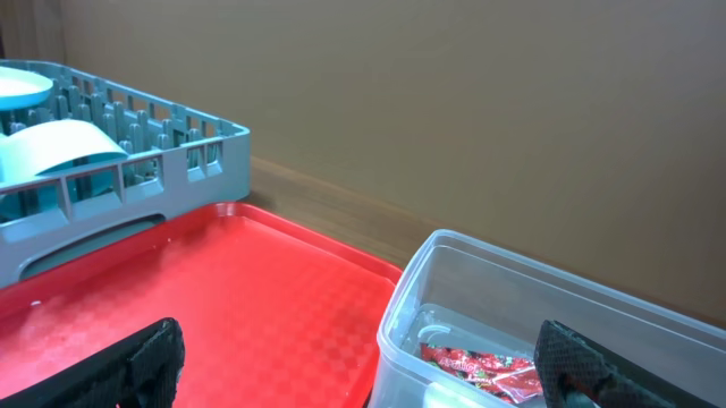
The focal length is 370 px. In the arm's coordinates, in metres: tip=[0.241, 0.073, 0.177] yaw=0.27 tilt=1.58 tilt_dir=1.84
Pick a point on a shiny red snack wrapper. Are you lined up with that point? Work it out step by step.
Shiny red snack wrapper: at (503, 374)
Going straight down, the gripper lands: below the picture
Offset right in the picture ~ 0.165 m
Offset up in the picture ~ 0.160 m
Picture right, in the arm's axes = (cos(yaw), sin(yaw)) = (cos(0.27), sin(0.27)) = (0.964, 0.267)
Picture up, in the arm's axes = (-sin(yaw), cos(yaw)) = (-0.267, 0.964)
Move = offset right * picture right + offset up * picture up = 0.165 * (0.964, 0.267) + 0.160 * (-0.267, 0.964) = (0.116, 0.198) m
Goal = tip + move = (0.241, 0.073) + (0.116, 0.198) = (0.357, 0.271) m
Length of the move = sqrt(0.116**2 + 0.198**2) = 0.229 m
Lined up (within 0.02 m)? 0.229 >= 0.02, so no
